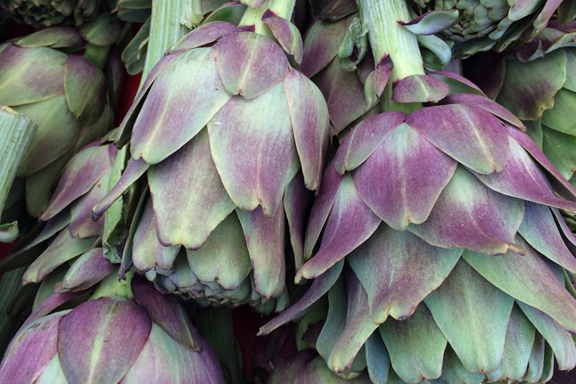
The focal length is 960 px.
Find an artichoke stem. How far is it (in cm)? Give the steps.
Position in the image: (114, 287)
Opposite edges: (90, 298), (131, 280)
Apparent span = √((131 - 90)² + (298 - 280)²) = 45 px
Physical span ≈ 1.9 cm
Distance from the camera = focal length · physical span / apparent span = 960 · 1.9 / 45 = 40.5 cm
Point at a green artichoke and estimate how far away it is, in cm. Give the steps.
Position in the image: (222, 164)
Opposite edges: (207, 303), (240, 28)
Apparent span = √((240 - 207)² + (303 - 28)²) = 277 px
Physical span ≈ 10.7 cm
Distance from the camera = focal length · physical span / apparent span = 960 · 10.7 / 277 = 37.1 cm
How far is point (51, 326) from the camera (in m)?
0.389
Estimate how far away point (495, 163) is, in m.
0.356
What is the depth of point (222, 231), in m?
0.371
